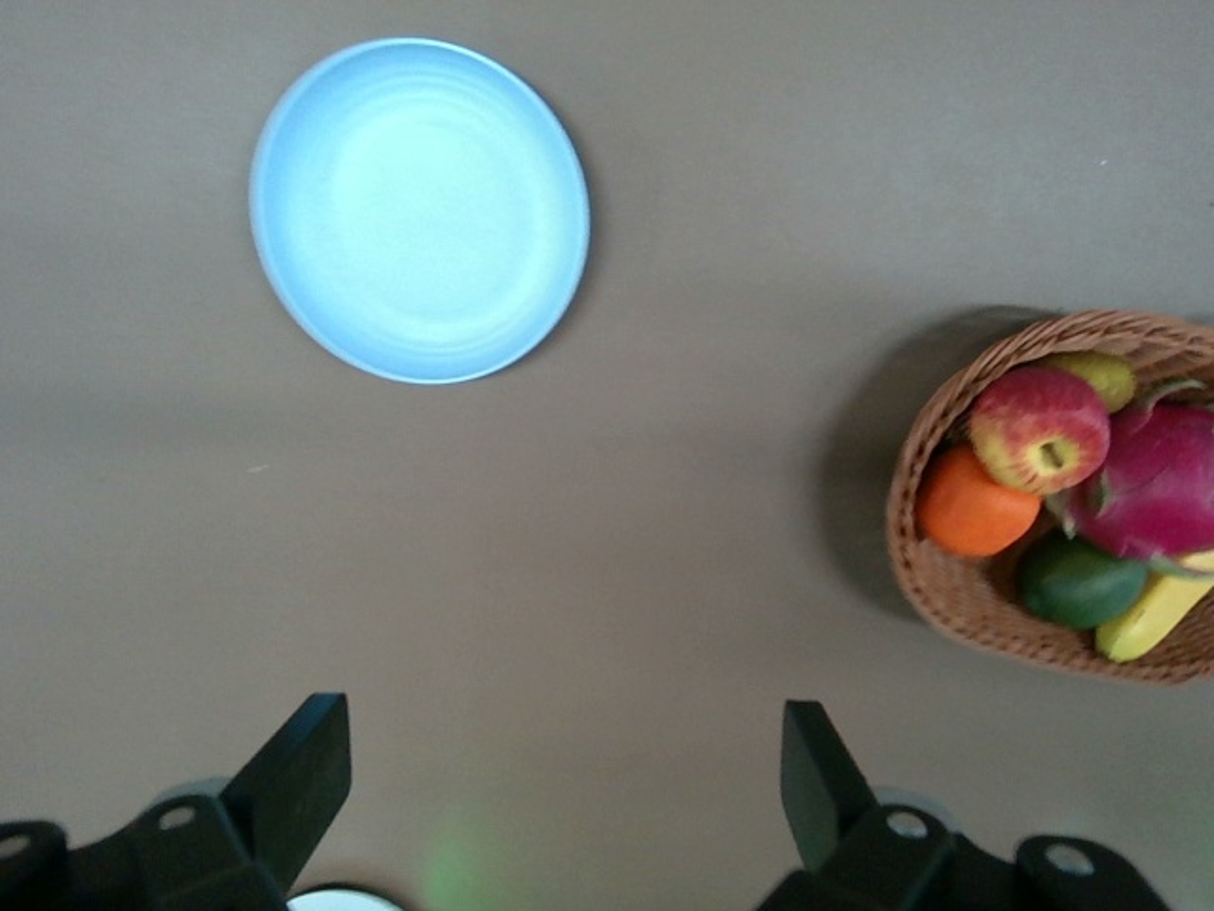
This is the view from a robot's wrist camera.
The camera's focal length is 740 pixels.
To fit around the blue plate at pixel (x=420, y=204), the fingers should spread 20.0 centimeters.
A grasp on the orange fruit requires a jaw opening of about 6.8 centimeters.
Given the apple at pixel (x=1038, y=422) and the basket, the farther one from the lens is the basket.
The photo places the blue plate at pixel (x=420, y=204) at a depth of 45.7 centimeters.
